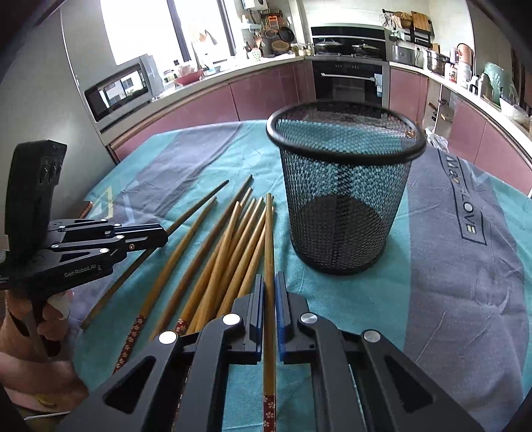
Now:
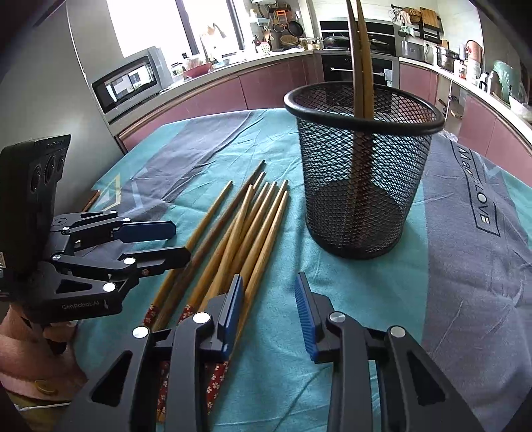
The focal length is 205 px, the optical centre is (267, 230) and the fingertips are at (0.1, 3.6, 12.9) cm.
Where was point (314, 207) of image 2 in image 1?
[297, 226]
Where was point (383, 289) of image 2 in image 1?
[365, 304]
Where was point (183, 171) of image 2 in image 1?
[173, 185]
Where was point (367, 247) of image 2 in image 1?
[349, 263]
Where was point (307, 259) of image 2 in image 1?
[291, 276]
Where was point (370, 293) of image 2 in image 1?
[353, 307]
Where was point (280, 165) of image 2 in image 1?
[266, 180]
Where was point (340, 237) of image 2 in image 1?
[322, 255]
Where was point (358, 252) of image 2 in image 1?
[340, 269]
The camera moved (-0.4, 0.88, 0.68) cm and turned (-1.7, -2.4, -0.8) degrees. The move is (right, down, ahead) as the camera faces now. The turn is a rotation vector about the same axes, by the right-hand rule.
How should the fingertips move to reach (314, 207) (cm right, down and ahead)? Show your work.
Same point in image 1: (297, 226)
Lens distortion: too large to triangulate
Depth by eye ≈ 13.0 cm
Right of the camera = (x − centre x) × depth ÷ focal length = (314 − 267) × 13.0 ÷ 205 = 3.0 cm
Down from the camera = (y − centre y) × depth ÷ focal length = (207 − 230) × 13.0 ÷ 205 = -1.5 cm
From the fingertips = (right, down, depth) − fingertips = (3.0, -1.5, 13.0) − (0.1, 3.6, 12.9) = (2.9, -5.1, 0.1) cm
Between the fingers? no
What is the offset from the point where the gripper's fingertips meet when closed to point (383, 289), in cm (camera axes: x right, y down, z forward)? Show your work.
Same point in image 1: (365, 304)
Lens distortion: too large to triangulate
Depth by eye ≈ 11.3 cm
Right of the camera ≈ 7.5 cm
Down from the camera ≈ 3.9 cm
From the fingertips = (right, down, depth) − fingertips = (7.5, 3.9, 11.3) − (0.1, 3.6, 12.9) = (7.4, 0.3, -1.6) cm
Between the fingers? no
